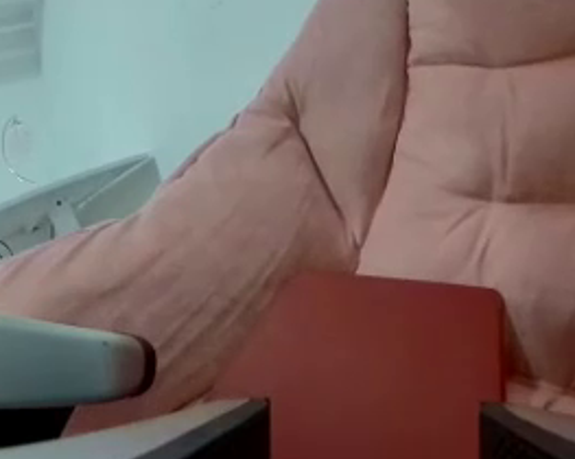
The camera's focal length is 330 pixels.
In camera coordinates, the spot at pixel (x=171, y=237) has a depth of 10.6 inches.
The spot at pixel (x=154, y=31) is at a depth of 34.0 inches.
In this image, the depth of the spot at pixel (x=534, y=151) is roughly 8.4 inches.
